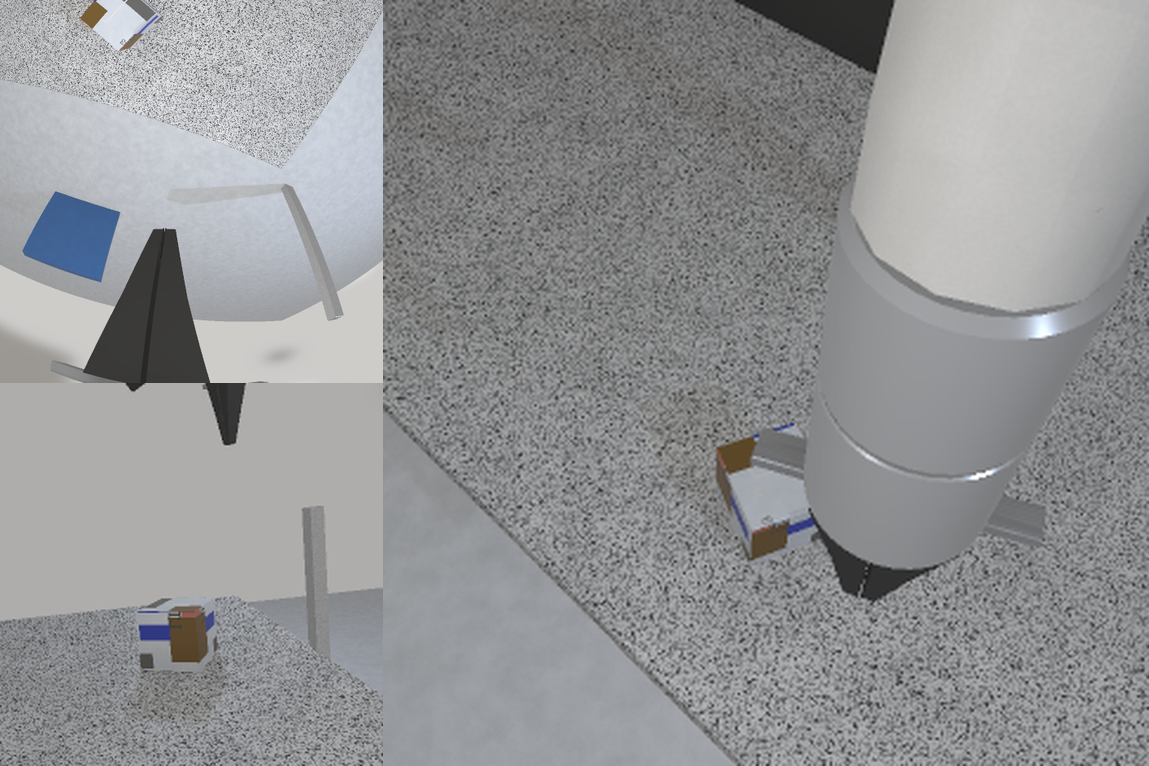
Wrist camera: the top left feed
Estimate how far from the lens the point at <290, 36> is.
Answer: 0.8 feet
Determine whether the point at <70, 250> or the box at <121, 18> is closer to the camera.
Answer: The box at <121, 18>
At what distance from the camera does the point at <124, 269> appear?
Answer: 8.3 feet
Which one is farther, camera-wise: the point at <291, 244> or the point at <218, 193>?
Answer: The point at <291, 244>
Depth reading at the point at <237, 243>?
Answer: 6.8 feet
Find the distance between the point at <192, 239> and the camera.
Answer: 6.7 feet
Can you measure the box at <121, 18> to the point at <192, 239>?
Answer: 6.5 feet
